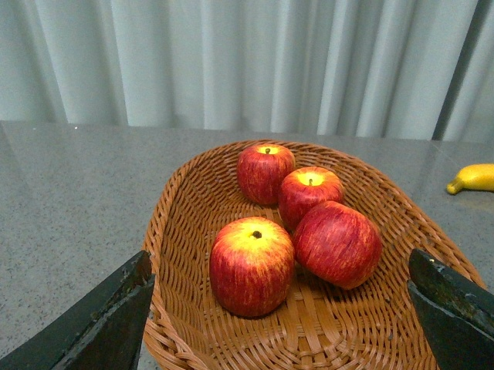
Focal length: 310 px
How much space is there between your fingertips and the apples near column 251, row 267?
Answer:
That's about 12.0 cm.
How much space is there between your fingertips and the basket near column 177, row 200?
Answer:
That's about 21.2 cm.
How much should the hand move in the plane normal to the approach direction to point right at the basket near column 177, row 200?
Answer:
Go 7.7 cm left and 9.2 cm down.
